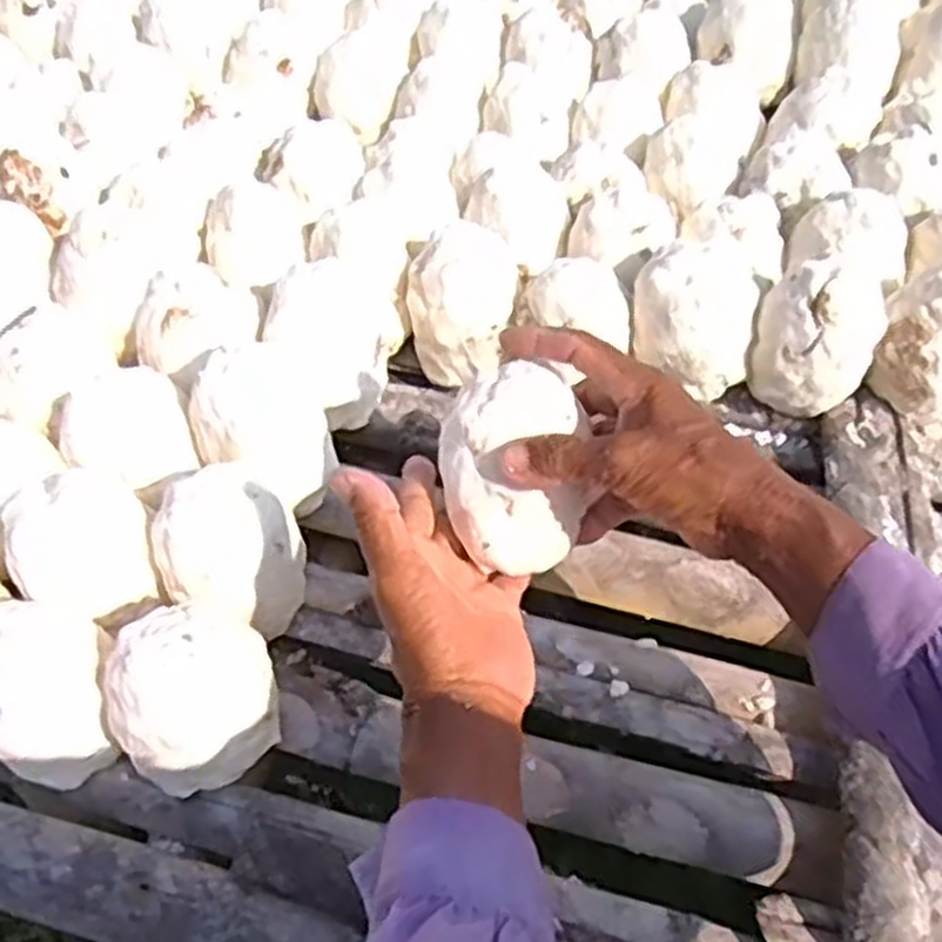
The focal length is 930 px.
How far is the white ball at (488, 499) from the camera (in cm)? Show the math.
Endpoints: (518, 360), (518, 577)
Actual size ≈ 11.2 cm
Apparent size = 577 - 360 = 217 px
Distance = focal length * actual size / apparent size = 930 * 11.2 / 217 = 48.0 cm
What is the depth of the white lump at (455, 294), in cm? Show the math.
Endpoints: (476, 224), (439, 386)
Actual size ≈ 12.0 cm
Apparent size = sqrt((476 - 439)^2 + (386 - 224)^2) = 166 px
Distance = focal length * actual size / apparent size = 930 * 12.0 / 166 = 67.2 cm
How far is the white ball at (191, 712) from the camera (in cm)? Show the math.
Endpoints: (187, 602), (187, 797)
Actual size ≈ 10.3 cm
Apparent size = 797 - 602 = 195 px
Distance = focal length * actual size / apparent size = 930 * 10.3 / 195 = 49.1 cm
